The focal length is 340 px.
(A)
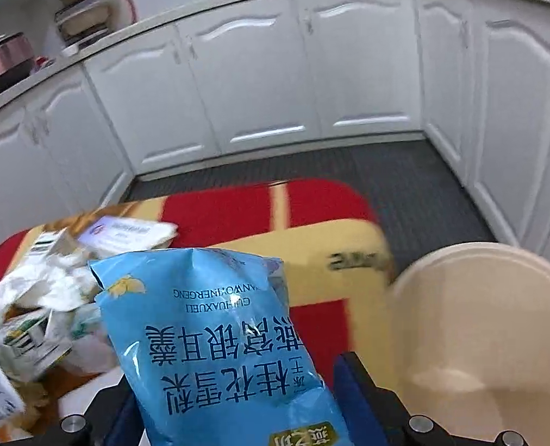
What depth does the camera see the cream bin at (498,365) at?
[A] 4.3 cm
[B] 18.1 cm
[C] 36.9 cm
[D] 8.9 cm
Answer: [C]
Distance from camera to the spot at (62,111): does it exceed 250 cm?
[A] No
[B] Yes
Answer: [A]
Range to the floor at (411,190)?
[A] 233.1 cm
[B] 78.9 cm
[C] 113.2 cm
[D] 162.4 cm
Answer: [C]
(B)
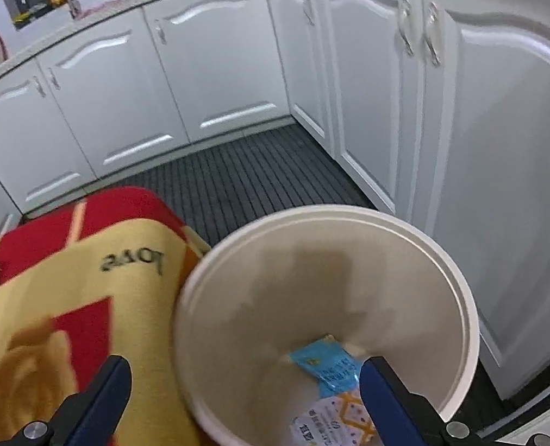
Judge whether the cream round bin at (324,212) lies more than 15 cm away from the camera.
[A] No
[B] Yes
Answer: [B]
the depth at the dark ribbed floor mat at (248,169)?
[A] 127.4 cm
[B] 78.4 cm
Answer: [A]
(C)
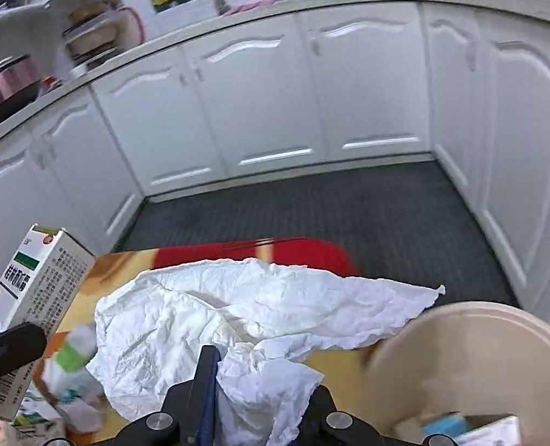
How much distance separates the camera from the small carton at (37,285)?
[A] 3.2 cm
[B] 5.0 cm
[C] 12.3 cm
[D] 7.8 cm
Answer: [C]
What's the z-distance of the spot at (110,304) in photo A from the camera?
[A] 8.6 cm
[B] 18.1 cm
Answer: [A]
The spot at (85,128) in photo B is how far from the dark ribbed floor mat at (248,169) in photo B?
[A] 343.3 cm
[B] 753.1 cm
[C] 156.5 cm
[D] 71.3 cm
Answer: [D]
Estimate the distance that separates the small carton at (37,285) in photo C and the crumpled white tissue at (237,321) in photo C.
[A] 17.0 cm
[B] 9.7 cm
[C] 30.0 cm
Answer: [B]
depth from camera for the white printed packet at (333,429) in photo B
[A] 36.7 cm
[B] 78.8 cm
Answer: [A]
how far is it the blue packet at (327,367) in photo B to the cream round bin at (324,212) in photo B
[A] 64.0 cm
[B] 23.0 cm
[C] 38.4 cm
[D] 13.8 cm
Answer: [B]
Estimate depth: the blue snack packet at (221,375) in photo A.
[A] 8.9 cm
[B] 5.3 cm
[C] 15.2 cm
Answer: [A]
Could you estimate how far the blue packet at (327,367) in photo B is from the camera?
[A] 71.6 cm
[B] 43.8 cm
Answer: [B]
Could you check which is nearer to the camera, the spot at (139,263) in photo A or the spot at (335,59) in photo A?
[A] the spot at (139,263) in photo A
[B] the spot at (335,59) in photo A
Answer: [A]
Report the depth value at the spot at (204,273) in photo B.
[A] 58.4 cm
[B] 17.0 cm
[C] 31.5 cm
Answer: [C]
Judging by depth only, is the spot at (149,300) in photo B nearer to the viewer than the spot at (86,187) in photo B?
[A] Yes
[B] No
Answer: [A]
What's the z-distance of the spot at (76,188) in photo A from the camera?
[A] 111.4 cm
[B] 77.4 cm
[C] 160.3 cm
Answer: [A]
